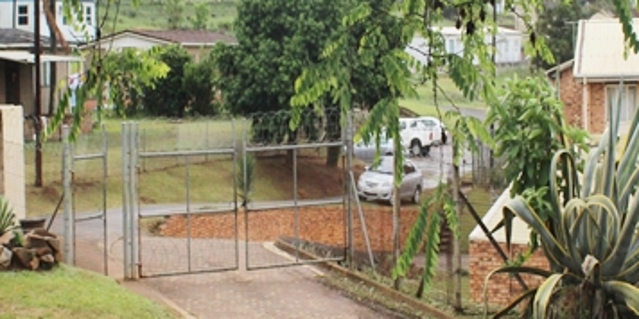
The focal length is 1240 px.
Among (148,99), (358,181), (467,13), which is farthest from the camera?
(148,99)

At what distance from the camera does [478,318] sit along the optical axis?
51.5ft

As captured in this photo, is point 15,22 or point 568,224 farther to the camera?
point 15,22

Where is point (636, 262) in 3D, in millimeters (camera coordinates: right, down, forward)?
(3636, 1186, 14044)

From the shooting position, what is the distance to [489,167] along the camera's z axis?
111ft

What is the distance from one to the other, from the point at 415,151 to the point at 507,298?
22499 millimetres

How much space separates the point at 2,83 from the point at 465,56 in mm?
35956

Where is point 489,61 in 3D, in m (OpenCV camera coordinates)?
(0.84, -0.48, 6.06)

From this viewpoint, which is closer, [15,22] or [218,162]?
[218,162]

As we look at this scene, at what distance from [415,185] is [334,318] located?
15381 millimetres

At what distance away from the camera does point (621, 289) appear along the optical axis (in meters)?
13.8

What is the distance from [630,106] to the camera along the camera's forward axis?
113 feet

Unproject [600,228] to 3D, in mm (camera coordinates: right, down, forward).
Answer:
(3206, 790, 13986)

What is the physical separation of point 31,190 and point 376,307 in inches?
567

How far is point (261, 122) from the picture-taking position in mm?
33459

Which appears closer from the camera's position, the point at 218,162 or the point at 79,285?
the point at 79,285

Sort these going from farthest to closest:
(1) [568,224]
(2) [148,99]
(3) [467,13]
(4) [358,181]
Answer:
(2) [148,99] > (4) [358,181] > (1) [568,224] > (3) [467,13]

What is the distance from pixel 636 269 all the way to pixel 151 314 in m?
5.92

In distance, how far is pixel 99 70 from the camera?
22.9ft

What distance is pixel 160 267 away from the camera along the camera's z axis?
1920 cm

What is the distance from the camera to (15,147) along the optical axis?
2158 centimetres

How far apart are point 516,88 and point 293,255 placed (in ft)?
22.2

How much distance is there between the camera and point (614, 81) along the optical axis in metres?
33.5
